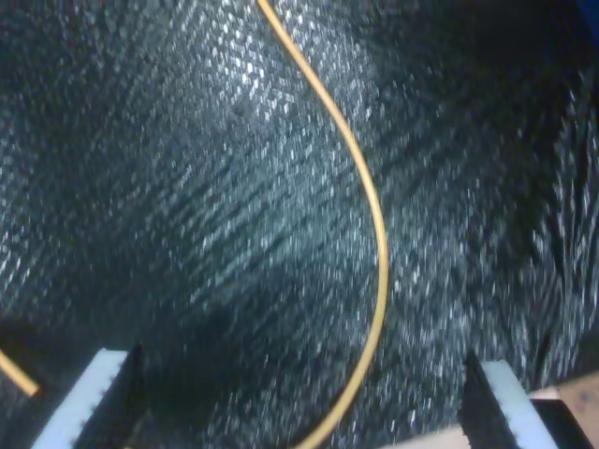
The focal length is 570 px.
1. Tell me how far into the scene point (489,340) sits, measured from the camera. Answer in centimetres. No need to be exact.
37 centimetres
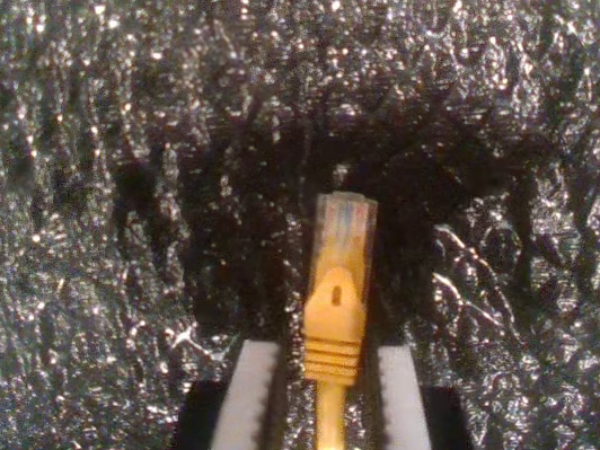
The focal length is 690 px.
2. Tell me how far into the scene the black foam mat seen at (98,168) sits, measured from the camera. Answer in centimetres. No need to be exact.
14 centimetres
